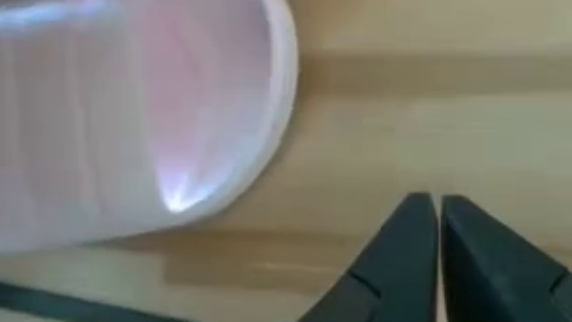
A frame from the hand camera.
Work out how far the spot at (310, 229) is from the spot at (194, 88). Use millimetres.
roughly 78 millimetres

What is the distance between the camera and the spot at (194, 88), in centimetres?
roughly 26.9 centimetres

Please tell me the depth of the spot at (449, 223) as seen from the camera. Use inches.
roughly 3.6 inches

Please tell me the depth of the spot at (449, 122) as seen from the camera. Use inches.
roughly 9.0 inches

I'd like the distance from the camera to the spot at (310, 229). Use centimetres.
roughly 25.1 centimetres

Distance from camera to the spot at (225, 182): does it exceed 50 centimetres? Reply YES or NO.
NO

